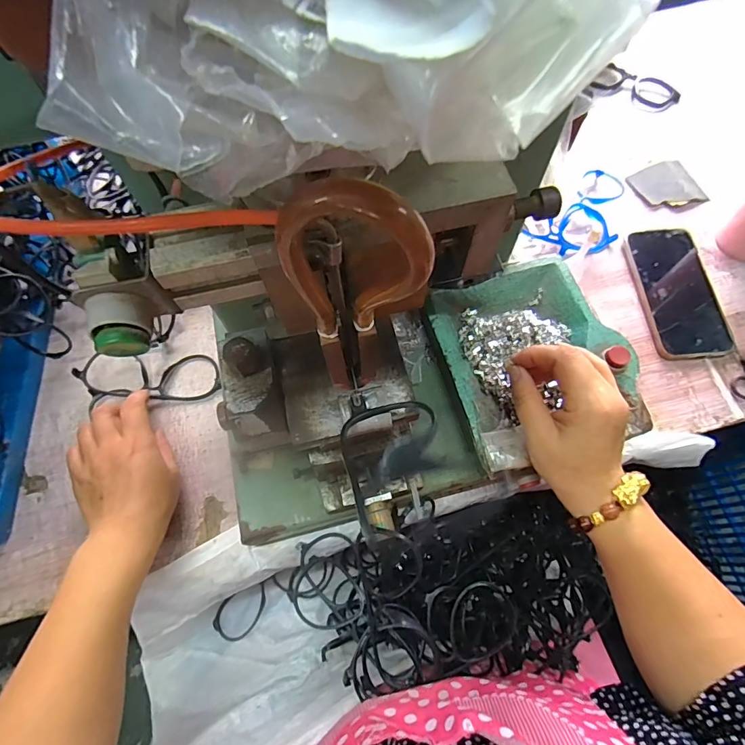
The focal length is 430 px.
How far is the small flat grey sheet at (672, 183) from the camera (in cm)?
54.7
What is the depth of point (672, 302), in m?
0.481
